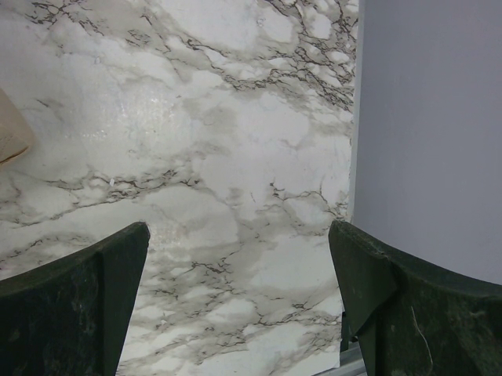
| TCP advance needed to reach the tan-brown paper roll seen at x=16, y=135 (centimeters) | 3 |
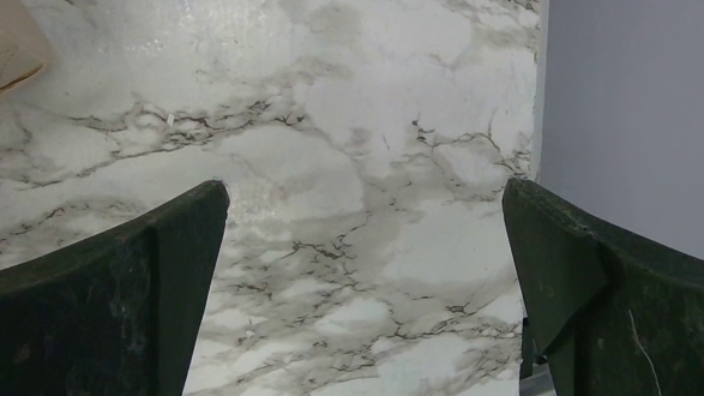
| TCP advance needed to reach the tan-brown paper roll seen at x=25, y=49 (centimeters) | 3 |
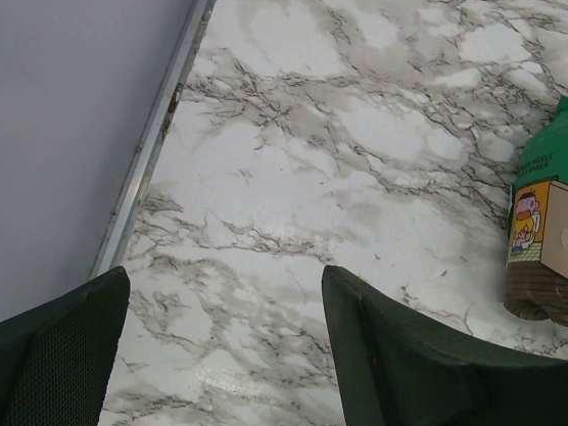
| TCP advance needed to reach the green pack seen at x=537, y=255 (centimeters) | 7 |
